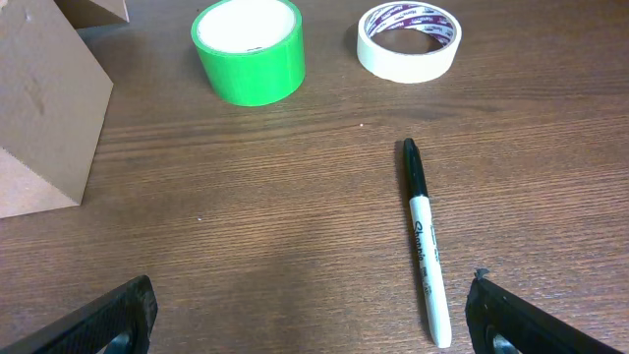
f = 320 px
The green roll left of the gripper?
Yes.
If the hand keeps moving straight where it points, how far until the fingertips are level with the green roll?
24.9 cm.
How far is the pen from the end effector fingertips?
13.1 cm.
